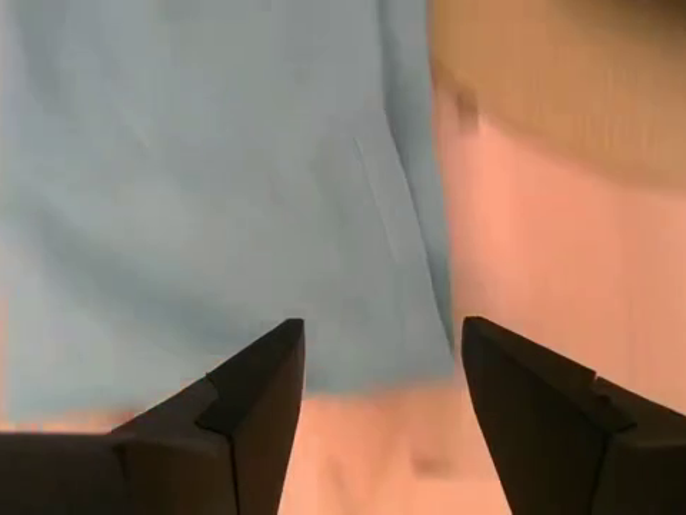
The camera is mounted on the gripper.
Ranking the point at (110, 374) and the point at (256, 441) by depth, the farther comes out as the point at (110, 374).
Ranking the point at (680, 99) and the point at (135, 27) by depth, the farther comes out as the point at (135, 27).
The estimated depth of the point at (327, 241) from the camera is 22.4 cm.
Measured from the camera, the point at (169, 368) is 23.0 cm away.
A straight line from the point at (169, 368) to the point at (256, 441) would be 18.0 cm long.
Measured from the camera, the point at (115, 206) is 24.4 cm away.
